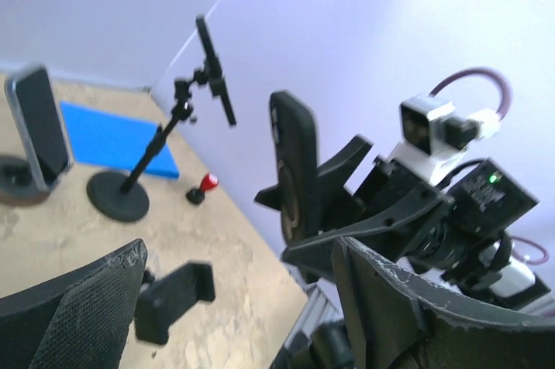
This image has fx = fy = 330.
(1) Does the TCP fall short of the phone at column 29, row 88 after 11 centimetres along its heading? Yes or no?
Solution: Yes.
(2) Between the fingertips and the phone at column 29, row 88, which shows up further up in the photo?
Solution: The phone at column 29, row 88 is further up in the photo.
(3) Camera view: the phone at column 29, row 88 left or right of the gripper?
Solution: I'm going with left.
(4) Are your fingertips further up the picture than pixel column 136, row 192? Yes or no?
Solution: No.
